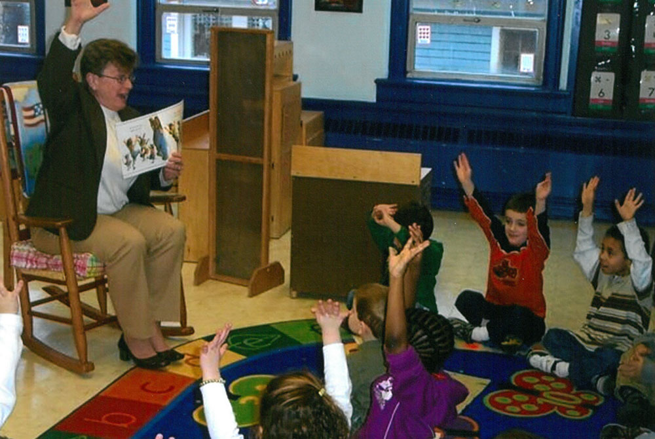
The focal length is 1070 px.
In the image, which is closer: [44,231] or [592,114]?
[44,231]

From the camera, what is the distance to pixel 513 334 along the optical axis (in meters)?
4.20

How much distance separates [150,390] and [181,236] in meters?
0.60

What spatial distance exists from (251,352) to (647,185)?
3.02 metres

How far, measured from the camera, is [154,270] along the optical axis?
3984 millimetres

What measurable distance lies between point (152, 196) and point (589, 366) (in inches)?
71.3

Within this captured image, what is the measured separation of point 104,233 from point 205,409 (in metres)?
1.70

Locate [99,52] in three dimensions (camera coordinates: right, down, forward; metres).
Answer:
(-0.82, -0.60, 3.87)

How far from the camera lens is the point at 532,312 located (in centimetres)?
423

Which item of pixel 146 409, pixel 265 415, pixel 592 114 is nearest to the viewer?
pixel 265 415

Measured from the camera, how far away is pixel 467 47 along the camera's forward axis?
6430 millimetres

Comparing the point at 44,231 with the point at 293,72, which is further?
the point at 293,72

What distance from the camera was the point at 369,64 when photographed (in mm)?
6449

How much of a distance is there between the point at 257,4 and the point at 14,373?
4.57 m

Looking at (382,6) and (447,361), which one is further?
(382,6)

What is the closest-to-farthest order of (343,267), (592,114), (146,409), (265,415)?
(265,415) → (146,409) → (343,267) → (592,114)

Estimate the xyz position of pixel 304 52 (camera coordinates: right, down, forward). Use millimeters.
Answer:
(-142, -1019, 6520)

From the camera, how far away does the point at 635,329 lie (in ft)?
13.0

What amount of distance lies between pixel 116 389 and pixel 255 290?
3.68ft

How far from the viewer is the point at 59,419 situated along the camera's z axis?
11.4 feet

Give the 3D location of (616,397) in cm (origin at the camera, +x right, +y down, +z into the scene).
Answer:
(100, 62, 372)

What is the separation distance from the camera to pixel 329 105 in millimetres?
6527

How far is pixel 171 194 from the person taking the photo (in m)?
4.33
